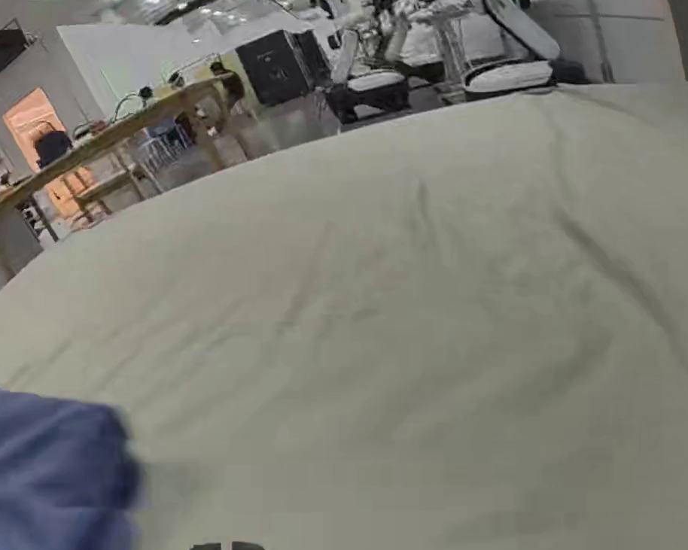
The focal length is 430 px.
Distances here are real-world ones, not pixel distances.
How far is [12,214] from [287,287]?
2.918m

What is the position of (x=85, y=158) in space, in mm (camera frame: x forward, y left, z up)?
(1803, 1208, 635)

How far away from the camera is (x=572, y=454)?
18.0 centimetres

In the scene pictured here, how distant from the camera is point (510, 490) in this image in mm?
173

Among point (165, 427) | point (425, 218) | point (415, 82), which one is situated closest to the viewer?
point (165, 427)

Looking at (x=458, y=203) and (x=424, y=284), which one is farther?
(x=458, y=203)

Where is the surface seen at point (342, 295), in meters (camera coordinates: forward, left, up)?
(0.358, 0.001, -0.017)

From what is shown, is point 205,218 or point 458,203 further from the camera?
point 205,218

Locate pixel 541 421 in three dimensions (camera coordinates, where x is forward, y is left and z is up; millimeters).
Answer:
(202, -106, -68)

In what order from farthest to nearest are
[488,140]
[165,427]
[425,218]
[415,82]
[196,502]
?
[415,82], [488,140], [425,218], [165,427], [196,502]

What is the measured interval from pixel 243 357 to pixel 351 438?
0.415 feet

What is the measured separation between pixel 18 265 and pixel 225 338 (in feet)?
9.105

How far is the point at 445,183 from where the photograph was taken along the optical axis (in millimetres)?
526

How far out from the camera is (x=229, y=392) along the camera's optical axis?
0.925 feet

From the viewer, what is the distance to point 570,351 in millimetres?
238

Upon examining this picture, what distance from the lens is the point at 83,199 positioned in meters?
2.873

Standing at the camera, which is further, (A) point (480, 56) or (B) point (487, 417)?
(A) point (480, 56)

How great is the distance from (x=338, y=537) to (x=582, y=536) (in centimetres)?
11.1

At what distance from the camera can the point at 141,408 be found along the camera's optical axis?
0.290 meters

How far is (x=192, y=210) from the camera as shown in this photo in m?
0.819

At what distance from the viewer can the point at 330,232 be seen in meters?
0.484

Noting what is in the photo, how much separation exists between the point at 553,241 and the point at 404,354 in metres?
0.179

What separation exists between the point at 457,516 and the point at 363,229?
0.336 metres
